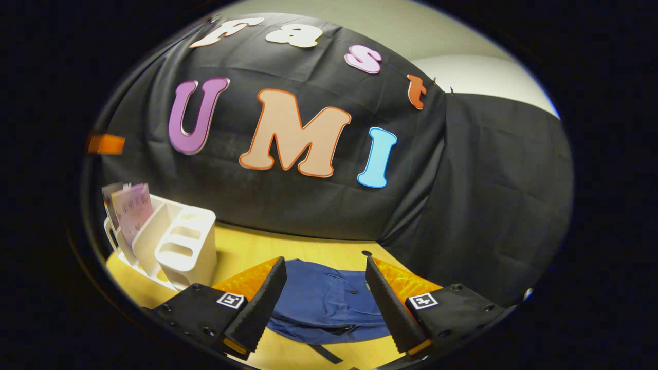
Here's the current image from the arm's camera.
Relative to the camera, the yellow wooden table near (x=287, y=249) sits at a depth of 59 cm.
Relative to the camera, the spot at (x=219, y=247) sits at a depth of 44 cm.
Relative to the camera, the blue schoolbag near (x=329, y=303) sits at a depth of 31 cm.
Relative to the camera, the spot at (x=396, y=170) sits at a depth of 78 cm.
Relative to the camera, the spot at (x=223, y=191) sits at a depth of 52 cm.
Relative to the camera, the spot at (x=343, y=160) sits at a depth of 66 cm.
